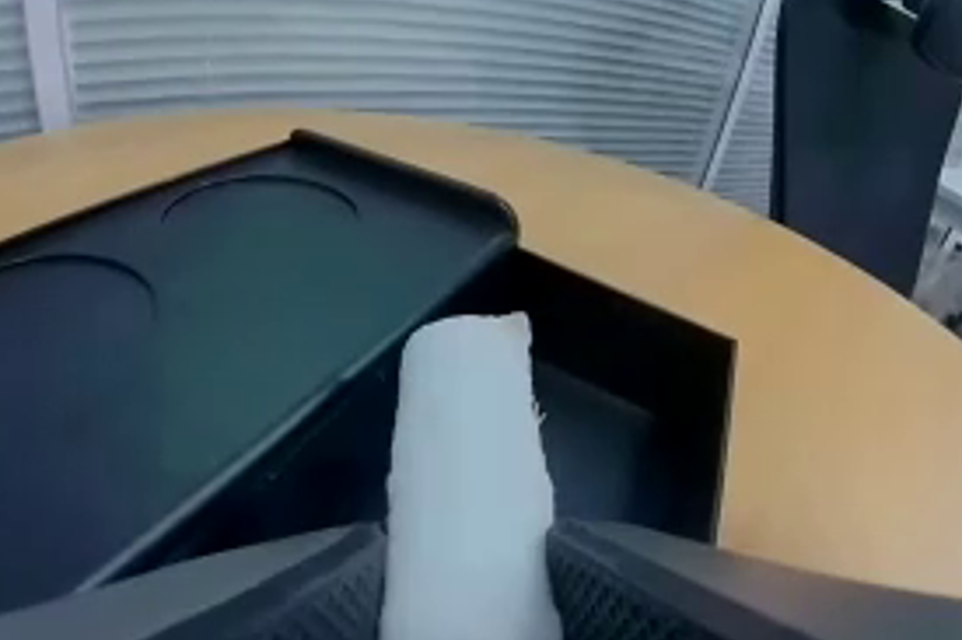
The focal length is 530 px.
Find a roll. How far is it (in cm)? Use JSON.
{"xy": [470, 498], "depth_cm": 9.8}
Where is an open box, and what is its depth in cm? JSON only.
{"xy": [624, 407], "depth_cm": 23.5}
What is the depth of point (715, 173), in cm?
103.7
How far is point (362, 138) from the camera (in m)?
0.505
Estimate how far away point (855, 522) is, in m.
0.198
